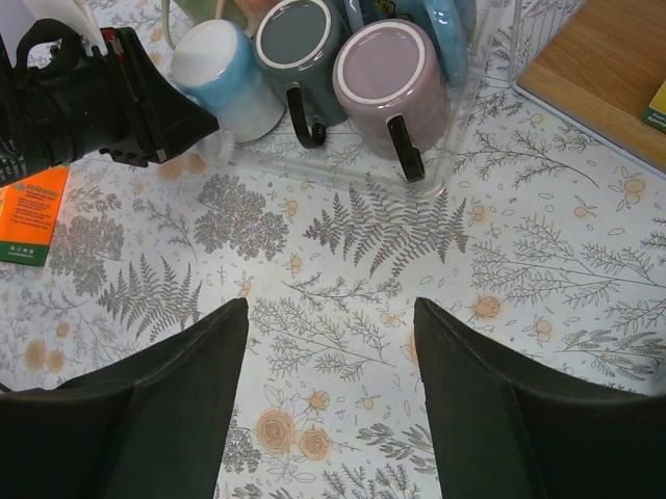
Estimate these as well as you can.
Am I right that the mug at <215, 72> is wider than 10 cm? Answer in JSON.
Answer: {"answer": false}
From where the camera stands, is the dark handle at <308, 140> or the orange box at <28, 202> closer? Answer in JSON.
Answer: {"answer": "dark handle"}
For this image, determine the depth of the mug at <215, 72>. I need it in cm. Answer in JSON.
Answer: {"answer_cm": 36.3}
